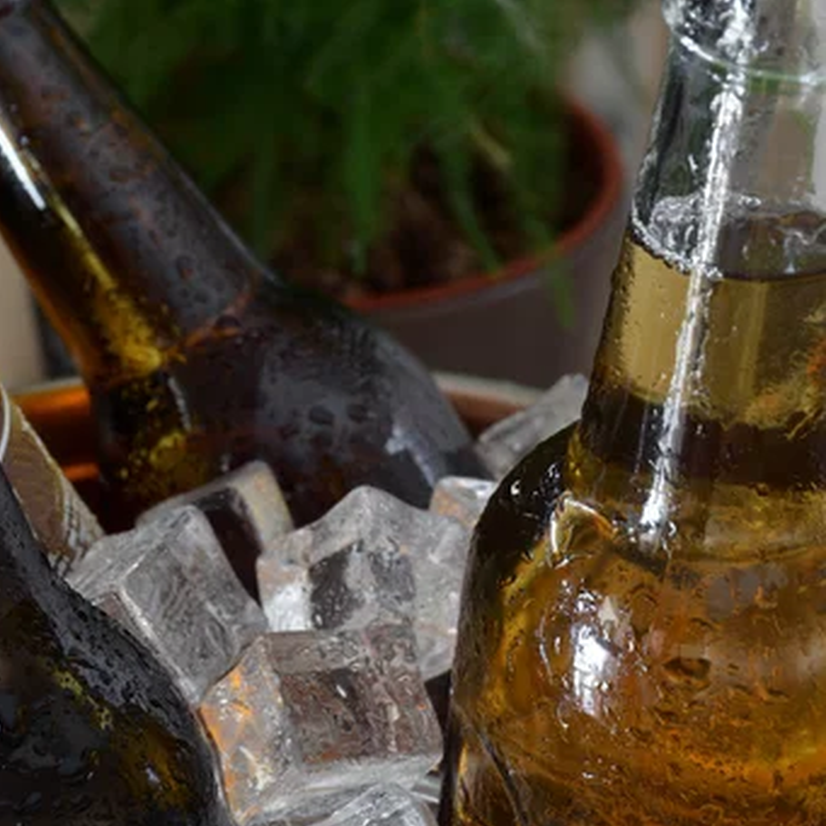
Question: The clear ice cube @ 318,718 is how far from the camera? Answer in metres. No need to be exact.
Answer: 0.43 metres.

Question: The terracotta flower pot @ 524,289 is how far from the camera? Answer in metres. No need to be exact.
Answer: 0.70 metres.

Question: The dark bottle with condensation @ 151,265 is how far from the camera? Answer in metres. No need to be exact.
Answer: 0.50 metres.

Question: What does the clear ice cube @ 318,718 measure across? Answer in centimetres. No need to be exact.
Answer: 3 centimetres.

